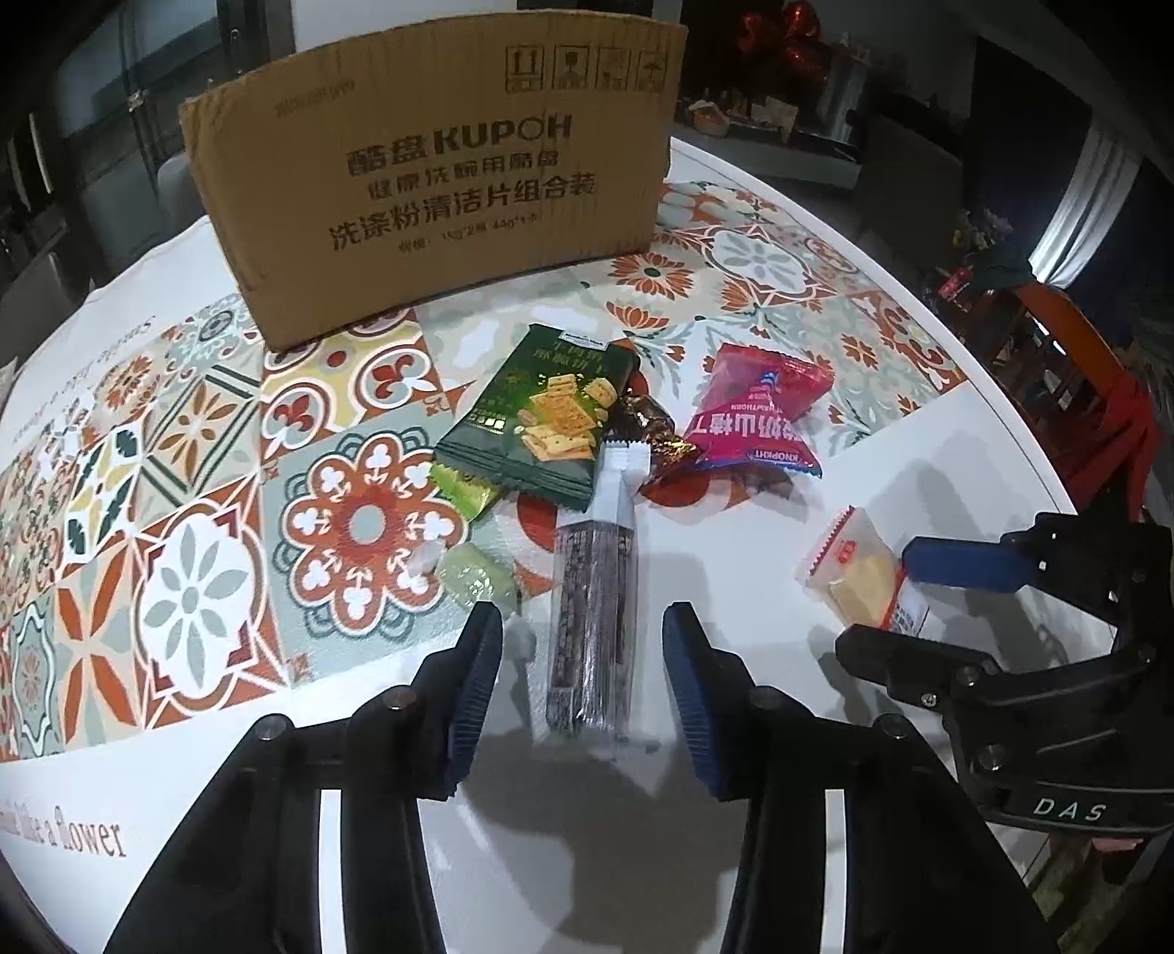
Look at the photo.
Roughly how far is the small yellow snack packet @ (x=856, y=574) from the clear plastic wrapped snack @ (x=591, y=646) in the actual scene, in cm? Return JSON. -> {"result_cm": 10.1}
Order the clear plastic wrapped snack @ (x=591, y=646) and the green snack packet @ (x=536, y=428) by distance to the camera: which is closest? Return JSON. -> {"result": "clear plastic wrapped snack"}
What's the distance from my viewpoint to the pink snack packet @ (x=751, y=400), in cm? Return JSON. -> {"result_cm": 15.6}
